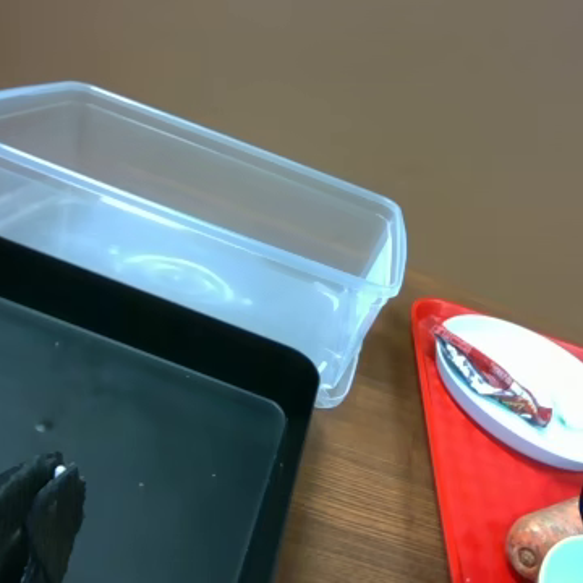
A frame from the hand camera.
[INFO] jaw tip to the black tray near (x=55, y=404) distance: 25.5 centimeters
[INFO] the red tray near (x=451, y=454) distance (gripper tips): 30.6 centimeters
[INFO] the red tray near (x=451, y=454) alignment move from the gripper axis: right: 8.6 centimeters / down: 19.7 centimeters
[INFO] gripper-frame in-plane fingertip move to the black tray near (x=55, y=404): left: 15.6 centimeters / down: 11.4 centimeters
